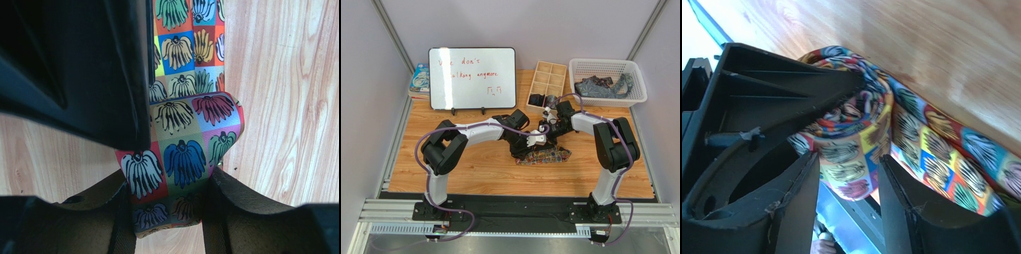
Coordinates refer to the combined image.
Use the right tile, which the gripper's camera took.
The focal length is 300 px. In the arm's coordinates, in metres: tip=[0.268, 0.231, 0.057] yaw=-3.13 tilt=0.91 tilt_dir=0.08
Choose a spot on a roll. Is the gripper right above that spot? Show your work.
Roll: at (855, 121)
Where the gripper would land: (882, 132)
Offset right in the image ≈ -0.014 m
Offset up in the image ≈ 0.002 m
Image right, in the arm's axes = (cos(yaw), sin(yaw)) = (cos(-3.13), sin(-3.13)) = (-1.000, -0.012)
Image up, in the arm's axes = (-sin(yaw), cos(yaw)) = (0.012, -1.000)
Move = offset right × image right + offset up × image up = -0.014 × (-1.000, -0.012) + 0.002 × (0.012, -1.000) = (0.014, -0.002) m
Goal = tip + move = (0.268, 0.231) + (0.014, -0.002) = (0.282, 0.229) m
Length of the move = √(0.014² + (-0.002)²) = 0.014 m
Lined up (within 0.02 m)? 0.014 < 0.02, so yes
